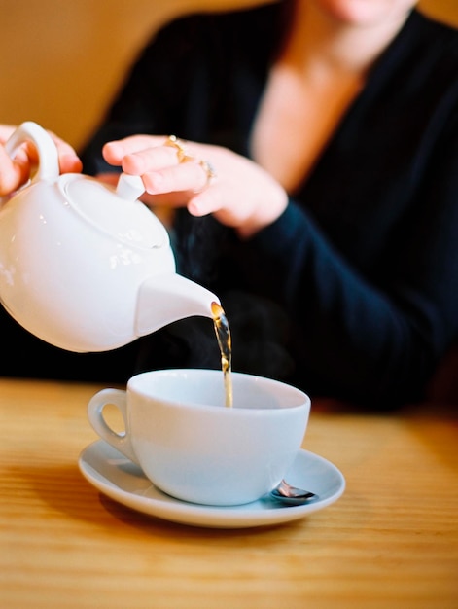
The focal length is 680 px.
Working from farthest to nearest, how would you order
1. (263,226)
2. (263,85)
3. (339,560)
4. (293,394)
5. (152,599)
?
(263,85) → (263,226) → (293,394) → (339,560) → (152,599)

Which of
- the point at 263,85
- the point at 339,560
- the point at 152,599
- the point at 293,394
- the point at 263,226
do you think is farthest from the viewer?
the point at 263,85

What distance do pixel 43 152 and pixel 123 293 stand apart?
0.14 metres

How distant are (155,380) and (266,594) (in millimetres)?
207

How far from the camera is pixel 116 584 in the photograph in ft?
1.35

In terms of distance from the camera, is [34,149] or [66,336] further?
[34,149]

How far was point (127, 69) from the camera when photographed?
1546 millimetres

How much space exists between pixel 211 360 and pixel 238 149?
0.48 meters

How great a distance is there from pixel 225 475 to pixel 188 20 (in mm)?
1148

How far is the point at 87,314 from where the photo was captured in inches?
20.5

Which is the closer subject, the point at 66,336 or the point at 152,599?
the point at 152,599

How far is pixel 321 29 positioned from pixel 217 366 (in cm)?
67

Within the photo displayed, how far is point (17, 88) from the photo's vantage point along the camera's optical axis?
1.53m

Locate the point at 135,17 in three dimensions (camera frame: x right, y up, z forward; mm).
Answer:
(-213, 654, 1554)

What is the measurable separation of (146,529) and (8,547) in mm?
97

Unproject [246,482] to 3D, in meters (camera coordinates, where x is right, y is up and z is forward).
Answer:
(0.01, -0.13, 0.51)

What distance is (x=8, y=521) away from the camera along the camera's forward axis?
0.48 meters

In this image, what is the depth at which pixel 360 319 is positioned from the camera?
39.9 inches

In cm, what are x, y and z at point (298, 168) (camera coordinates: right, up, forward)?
(13, 26, 130)

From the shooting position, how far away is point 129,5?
1.54 meters

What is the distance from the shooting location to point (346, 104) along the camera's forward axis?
1.29 m

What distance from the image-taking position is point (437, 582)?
0.46 metres

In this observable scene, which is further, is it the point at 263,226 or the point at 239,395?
the point at 263,226
